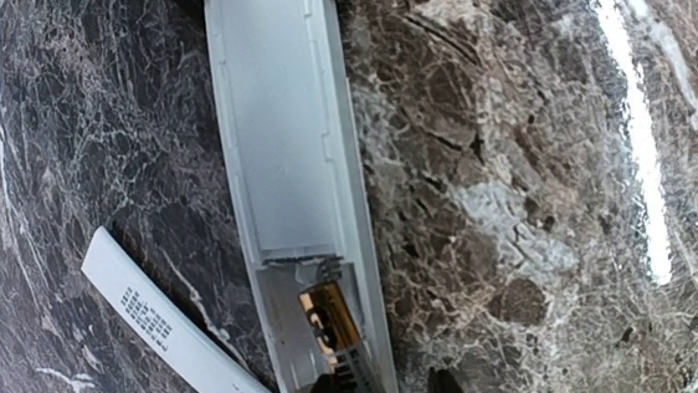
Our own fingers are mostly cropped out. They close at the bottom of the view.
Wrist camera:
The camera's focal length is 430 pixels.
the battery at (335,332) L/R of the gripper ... left
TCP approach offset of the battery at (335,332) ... 0.006 meters
